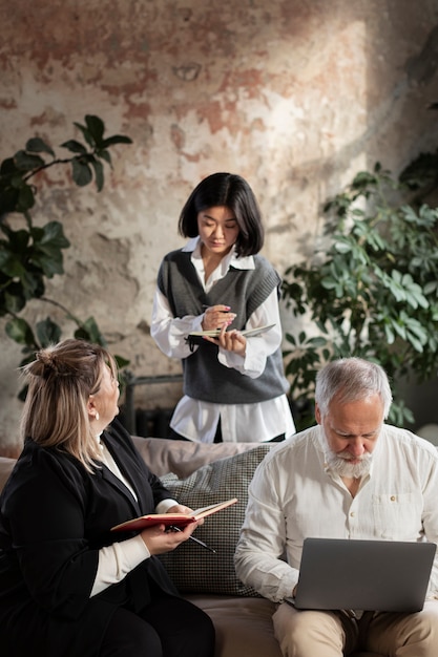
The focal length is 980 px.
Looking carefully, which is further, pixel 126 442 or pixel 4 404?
pixel 4 404

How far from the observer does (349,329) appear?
4.95 meters

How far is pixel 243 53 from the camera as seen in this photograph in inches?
194

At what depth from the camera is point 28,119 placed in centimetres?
475

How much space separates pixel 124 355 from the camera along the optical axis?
501 centimetres

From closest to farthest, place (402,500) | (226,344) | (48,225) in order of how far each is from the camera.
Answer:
1. (402,500)
2. (226,344)
3. (48,225)

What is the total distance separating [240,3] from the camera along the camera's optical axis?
4891mm

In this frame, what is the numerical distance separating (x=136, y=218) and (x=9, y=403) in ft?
3.66

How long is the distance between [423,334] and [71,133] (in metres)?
1.96

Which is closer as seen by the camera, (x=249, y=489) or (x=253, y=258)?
(x=249, y=489)

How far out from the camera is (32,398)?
254 cm

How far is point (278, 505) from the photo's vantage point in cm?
262

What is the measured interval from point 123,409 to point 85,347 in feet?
7.66

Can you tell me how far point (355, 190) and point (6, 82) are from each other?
184 cm

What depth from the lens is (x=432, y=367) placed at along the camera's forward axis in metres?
4.86

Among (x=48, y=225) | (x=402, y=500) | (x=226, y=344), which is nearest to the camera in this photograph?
(x=402, y=500)

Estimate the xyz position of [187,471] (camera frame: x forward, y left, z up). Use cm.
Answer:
(323, 10, -47)

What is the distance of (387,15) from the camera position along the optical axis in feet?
16.7

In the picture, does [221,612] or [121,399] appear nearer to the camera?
[221,612]

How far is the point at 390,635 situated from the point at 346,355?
2.35 meters

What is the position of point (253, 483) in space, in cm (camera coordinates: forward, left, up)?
(270, -10, -43)

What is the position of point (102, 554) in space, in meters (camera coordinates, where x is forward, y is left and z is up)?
(2.46, 0.29, -0.57)

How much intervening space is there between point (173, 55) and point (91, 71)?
417 mm
